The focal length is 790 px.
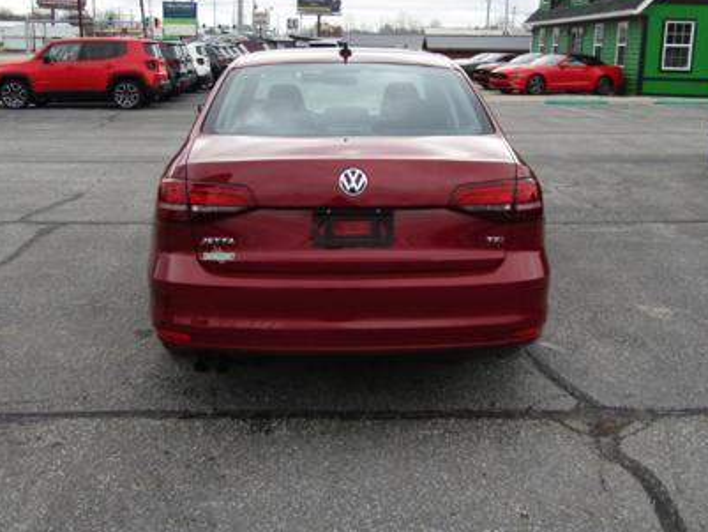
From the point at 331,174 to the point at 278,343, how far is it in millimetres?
727

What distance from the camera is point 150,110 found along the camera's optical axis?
20917mm

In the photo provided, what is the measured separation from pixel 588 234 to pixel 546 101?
63.6 ft

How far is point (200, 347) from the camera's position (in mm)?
3344

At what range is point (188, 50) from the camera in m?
28.1

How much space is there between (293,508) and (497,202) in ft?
4.74

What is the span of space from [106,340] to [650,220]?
5.35 metres

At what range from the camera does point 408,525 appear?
286 centimetres

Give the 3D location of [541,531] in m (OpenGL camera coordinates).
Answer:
(0.65, -0.92, -2.83)

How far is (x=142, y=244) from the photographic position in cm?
657

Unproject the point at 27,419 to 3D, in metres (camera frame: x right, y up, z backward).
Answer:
(-1.45, -0.68, -3.60)

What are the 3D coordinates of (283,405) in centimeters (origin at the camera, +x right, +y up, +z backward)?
(-33, -64, -374)

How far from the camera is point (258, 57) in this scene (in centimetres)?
456

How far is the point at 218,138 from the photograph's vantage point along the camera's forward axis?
3.67 meters

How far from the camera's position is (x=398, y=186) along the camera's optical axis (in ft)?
10.6

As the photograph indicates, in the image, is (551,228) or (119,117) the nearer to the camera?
(551,228)

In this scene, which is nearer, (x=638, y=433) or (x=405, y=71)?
(x=638, y=433)

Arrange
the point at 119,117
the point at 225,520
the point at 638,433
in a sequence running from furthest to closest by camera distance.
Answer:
the point at 119,117 → the point at 638,433 → the point at 225,520

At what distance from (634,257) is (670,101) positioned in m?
21.8

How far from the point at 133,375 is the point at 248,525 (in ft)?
4.74

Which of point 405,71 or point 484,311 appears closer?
point 484,311

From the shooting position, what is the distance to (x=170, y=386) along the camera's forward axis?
3.93 meters

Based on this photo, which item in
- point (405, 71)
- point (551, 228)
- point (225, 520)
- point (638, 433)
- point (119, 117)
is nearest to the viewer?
point (225, 520)
